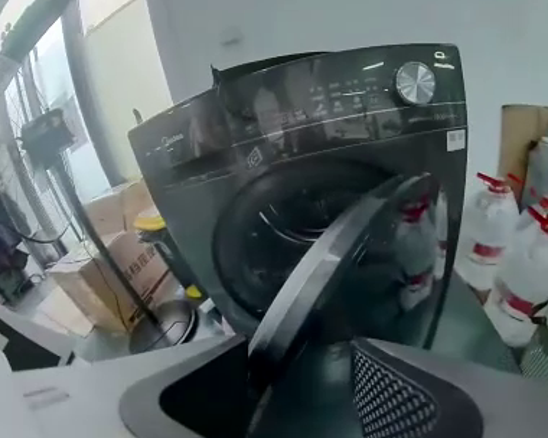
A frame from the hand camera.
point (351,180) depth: 32.4 centimetres
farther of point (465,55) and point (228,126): point (465,55)
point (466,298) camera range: 65.3 centimetres
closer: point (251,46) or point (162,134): point (162,134)
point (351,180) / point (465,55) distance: 110.5 centimetres
